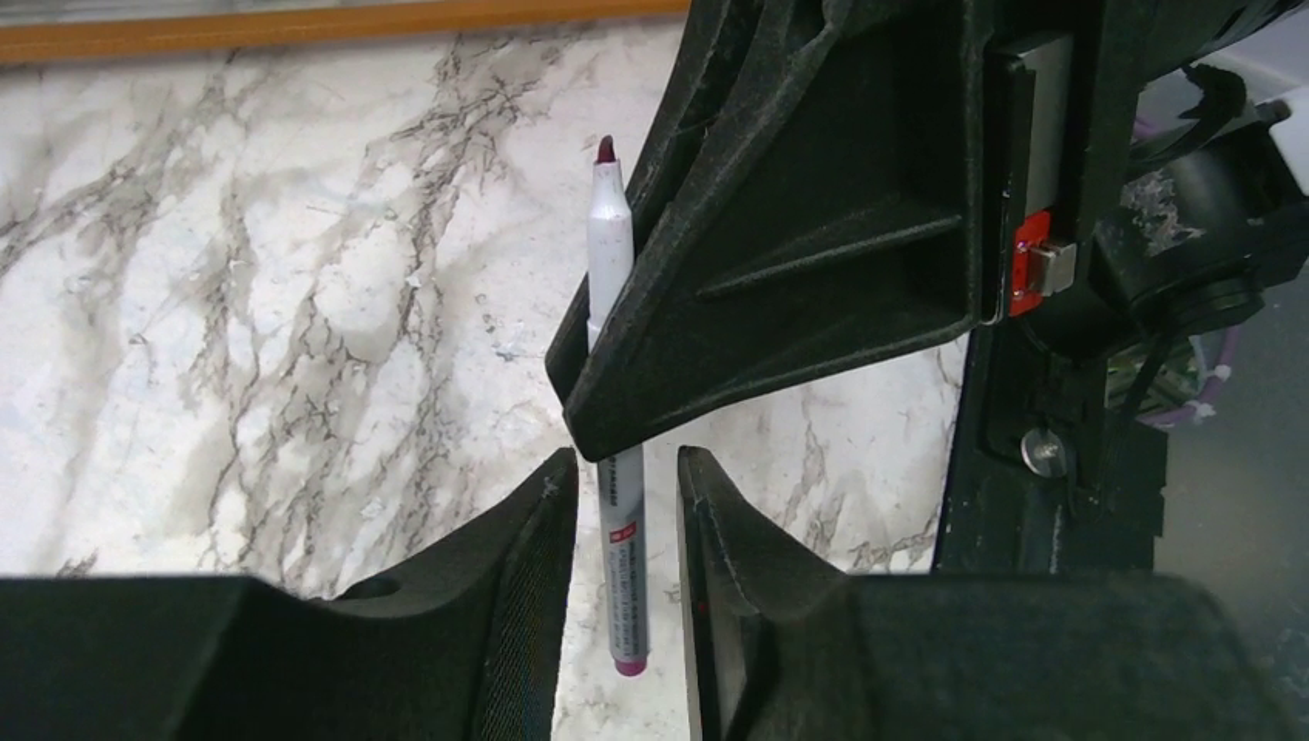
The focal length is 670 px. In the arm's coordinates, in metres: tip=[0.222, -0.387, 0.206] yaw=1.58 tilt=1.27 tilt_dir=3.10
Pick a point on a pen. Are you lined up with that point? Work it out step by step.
Pen: at (612, 250)
Going straight down, the gripper lands at: (628, 462)
Gap right in the image ≈ -0.008 m
Gap up in the image ≈ 0.028 m
Image right, in the arm's axes = (cos(yaw), sin(yaw)) = (cos(1.58), sin(1.58)) = (-0.009, 1.000)
Image up, in the arm's axes = (-sin(yaw), cos(yaw)) = (-1.000, -0.009)
Move = gap right * image right + gap up * image up = -0.008 * (-0.009, 1.000) + 0.028 * (-1.000, -0.009) = (-0.028, -0.008) m
Goal = tip + move = (0.222, -0.387) + (-0.028, -0.008) = (0.194, -0.395) m
Length of the move = sqrt((-0.028)^2 + (-0.008)^2) = 0.029 m
Lined up (within 0.02 m)? 0.029 >= 0.02, so no
